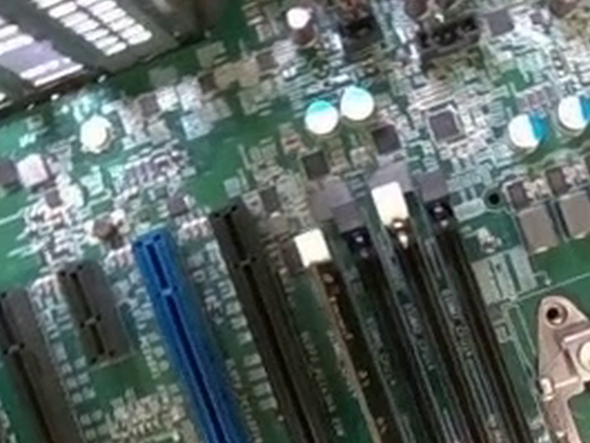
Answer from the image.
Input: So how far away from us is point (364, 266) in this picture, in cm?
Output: 21.5 centimeters.
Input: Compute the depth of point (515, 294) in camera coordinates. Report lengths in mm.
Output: 215 millimeters.
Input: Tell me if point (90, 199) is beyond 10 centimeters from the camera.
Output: Yes.
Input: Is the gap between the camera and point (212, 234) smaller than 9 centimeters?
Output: No.
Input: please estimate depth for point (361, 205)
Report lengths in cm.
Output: 21.9 centimeters.
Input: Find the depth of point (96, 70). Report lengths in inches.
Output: 9.0 inches.
